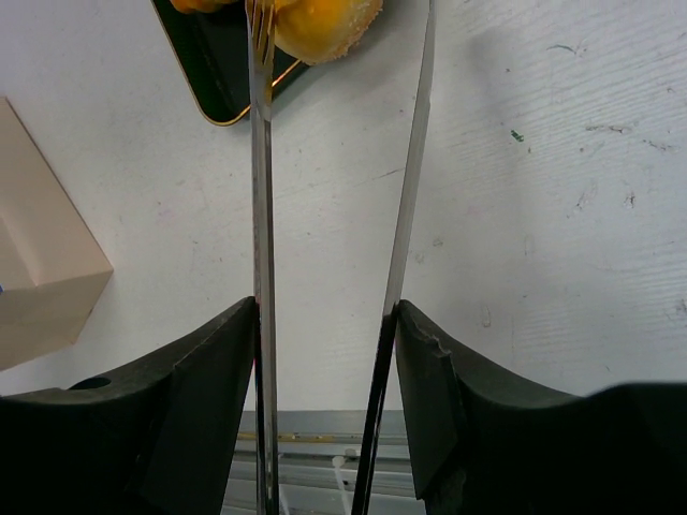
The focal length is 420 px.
What's the range from the camera to the surface at (52, 305), in centimeters?
Answer:
42.0 cm.
Is the surface at (40, 248) nearer the camera than the surface at (555, 382) is? Return a boolean.
Answer:
False
what is distance of the surface at (207, 124) to the camera
Give it in centimeters.
Answer:
34.0 cm.
How far does the camera sit from the surface at (438, 471), in centimeters?
Answer:
8.4 cm.
distance camera the surface at (530, 68)
Give it in centimeters.
Answer:
21.5 cm.
Less than 46 cm between the lens and the surface at (541, 208)? Return a boolean.
Answer:
True
If I drew a straight line from the surface at (541, 208) to the surface at (207, 124), how long would it be, in centimeters?
Answer:
26.0 cm.
I need the actual distance from the surface at (52, 305) to the surface at (555, 382), not the on-screen one. Give it in centimeters.
Answer:
45.4 cm.
